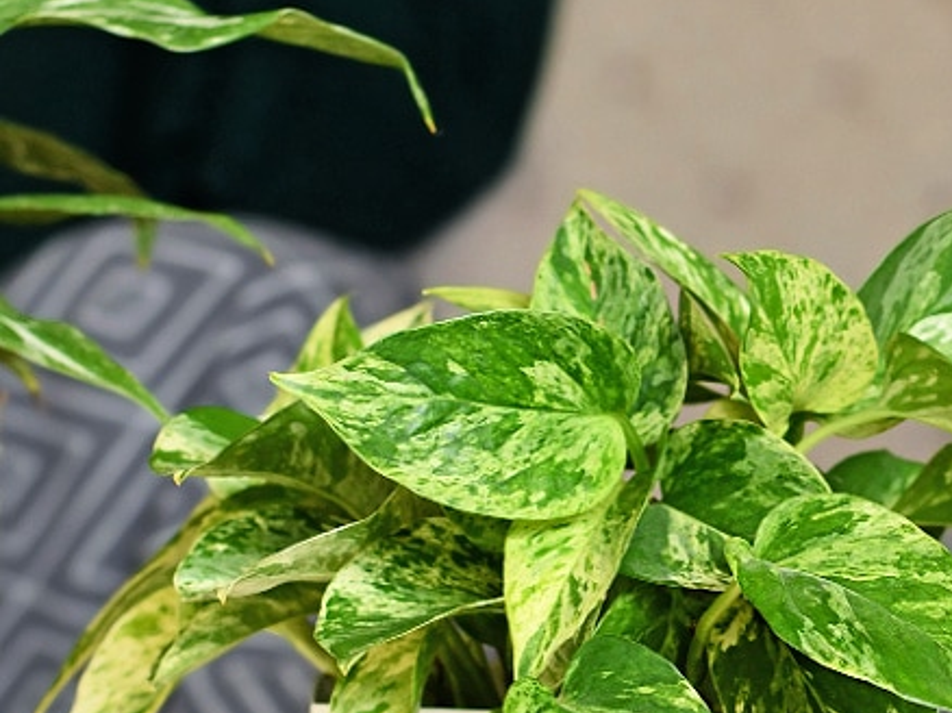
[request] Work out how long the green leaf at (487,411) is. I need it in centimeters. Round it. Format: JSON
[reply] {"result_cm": 9}
